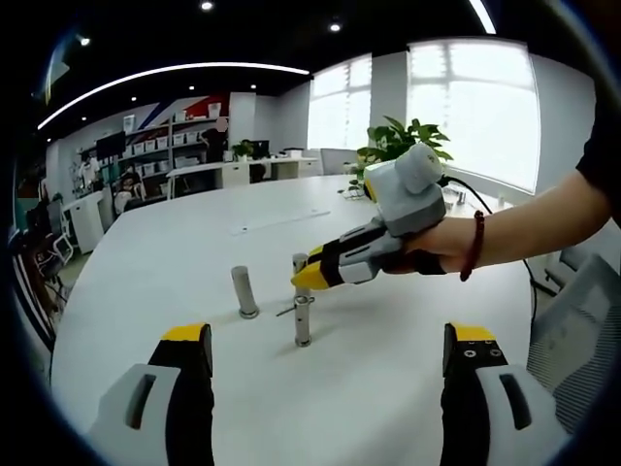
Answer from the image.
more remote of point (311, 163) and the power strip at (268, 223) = point (311, 163)
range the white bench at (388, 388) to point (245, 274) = 18.9 centimetres
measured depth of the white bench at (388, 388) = 14.8 centimetres
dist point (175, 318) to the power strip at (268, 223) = 34.6 centimetres
